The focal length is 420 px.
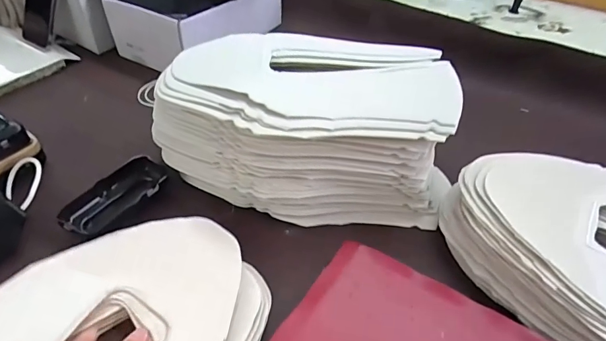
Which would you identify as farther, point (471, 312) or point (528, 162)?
point (528, 162)

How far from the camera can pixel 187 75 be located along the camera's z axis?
1.349 ft

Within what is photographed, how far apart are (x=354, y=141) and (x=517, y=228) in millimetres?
154

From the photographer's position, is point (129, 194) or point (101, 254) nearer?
point (101, 254)

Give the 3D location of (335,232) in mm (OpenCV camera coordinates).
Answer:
(33, 64, 428)

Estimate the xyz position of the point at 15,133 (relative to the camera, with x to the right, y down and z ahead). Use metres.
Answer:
(-0.297, -0.038, 0.432)

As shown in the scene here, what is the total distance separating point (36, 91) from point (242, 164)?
384 mm

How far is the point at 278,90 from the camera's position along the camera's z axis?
394mm

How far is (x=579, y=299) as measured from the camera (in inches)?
12.16

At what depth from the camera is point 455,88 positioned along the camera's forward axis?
0.384 metres

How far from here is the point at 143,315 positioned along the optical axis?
0.328 meters

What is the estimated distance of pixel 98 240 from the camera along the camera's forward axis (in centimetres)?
36.1

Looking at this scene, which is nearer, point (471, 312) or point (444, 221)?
point (471, 312)

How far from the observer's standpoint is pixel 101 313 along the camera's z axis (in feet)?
1.091

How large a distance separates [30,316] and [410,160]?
0.332 metres

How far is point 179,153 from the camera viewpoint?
43.1 cm

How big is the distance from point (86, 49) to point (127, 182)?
362 millimetres

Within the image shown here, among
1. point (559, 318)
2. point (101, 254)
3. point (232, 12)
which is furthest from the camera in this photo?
point (232, 12)

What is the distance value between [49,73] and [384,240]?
550 mm

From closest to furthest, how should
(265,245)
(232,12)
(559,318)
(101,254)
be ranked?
(559,318)
(101,254)
(265,245)
(232,12)

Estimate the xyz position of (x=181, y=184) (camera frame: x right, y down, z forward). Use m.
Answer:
(-0.132, 0.015, 0.452)

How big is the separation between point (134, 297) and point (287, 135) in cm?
18.2

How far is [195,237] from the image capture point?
1.240 ft
